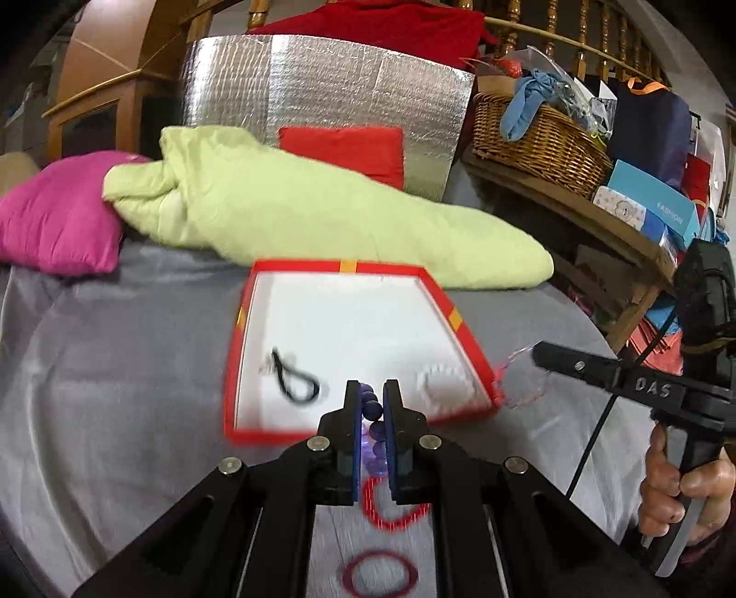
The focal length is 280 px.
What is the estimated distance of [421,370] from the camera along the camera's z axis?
30.6cm

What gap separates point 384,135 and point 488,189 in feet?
1.68

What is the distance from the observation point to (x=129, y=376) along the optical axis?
0.731 ft

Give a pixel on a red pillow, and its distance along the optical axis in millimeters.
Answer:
[342,150], 784 millimeters

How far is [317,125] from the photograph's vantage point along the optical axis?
77.3cm

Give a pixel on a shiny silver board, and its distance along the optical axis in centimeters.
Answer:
(321,87), 68.6 centimeters

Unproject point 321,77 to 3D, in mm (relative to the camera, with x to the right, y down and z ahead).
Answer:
(-148, -770, 661)

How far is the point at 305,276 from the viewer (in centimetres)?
41.3

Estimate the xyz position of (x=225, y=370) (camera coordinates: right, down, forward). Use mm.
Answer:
(-148, 57, 266)

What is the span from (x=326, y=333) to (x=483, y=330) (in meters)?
0.23

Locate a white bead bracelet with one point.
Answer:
(444,385)

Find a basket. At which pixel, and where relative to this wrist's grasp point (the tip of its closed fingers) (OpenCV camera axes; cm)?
[538,137], offset (46.1, -51.4, 41.1)

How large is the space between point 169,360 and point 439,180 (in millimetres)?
1024

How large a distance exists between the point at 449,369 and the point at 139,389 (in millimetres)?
344

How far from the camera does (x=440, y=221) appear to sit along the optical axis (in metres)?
0.46

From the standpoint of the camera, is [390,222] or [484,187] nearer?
[390,222]

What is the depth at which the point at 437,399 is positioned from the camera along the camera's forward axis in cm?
27.7

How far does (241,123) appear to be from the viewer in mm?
699

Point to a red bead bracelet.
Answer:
[391,511]

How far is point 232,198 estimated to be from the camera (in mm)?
330

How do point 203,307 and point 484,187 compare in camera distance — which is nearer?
point 203,307

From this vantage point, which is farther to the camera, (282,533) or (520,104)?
(520,104)

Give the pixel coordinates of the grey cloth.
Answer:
[114, 367]
